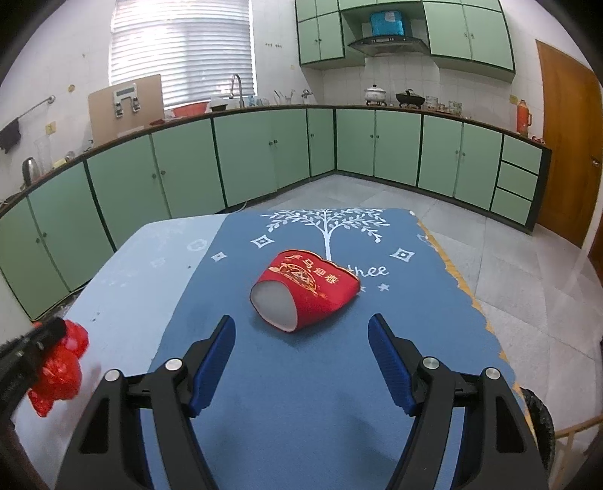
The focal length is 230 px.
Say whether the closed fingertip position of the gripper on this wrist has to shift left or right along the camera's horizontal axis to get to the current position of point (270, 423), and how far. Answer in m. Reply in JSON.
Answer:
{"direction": "left", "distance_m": 0.024}

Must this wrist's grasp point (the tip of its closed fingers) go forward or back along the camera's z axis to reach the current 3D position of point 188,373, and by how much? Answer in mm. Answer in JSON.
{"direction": "back", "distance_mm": 61}

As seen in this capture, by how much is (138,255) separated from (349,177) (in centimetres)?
239.4

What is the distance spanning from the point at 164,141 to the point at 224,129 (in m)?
0.450

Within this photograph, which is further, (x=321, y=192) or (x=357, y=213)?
(x=321, y=192)

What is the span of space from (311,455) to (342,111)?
8.504 ft

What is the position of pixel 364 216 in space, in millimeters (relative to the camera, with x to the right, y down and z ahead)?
(105, -67, 376)

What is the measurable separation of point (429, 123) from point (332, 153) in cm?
112.3

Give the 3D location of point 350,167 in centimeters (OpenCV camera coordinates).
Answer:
(52.8, -97.0, 236.5)

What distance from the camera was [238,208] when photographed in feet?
5.806

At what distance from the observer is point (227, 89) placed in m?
1.723

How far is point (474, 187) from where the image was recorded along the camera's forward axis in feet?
5.003

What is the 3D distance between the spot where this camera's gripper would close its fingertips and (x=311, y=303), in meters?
0.054

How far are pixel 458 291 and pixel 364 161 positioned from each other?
7.504 ft

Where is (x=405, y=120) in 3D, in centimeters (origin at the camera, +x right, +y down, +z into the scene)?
(93.6, -123.0, 168.3)

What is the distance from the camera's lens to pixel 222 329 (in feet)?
0.319

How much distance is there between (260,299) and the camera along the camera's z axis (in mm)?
183

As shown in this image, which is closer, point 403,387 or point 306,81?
point 403,387

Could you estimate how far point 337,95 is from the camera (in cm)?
248.0

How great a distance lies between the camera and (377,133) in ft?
6.383

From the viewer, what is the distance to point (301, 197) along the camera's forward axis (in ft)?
6.364

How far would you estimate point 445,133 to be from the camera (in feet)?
4.885

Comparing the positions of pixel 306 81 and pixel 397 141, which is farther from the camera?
pixel 306 81

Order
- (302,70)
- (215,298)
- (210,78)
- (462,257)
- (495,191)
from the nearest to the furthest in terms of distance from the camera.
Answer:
(215,298) < (462,257) < (495,191) < (210,78) < (302,70)

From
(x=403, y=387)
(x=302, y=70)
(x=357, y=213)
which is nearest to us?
(x=403, y=387)

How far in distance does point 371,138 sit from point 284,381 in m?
2.356

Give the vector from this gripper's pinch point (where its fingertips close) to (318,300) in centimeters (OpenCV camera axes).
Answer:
(1.2, 0.0, 6.1)
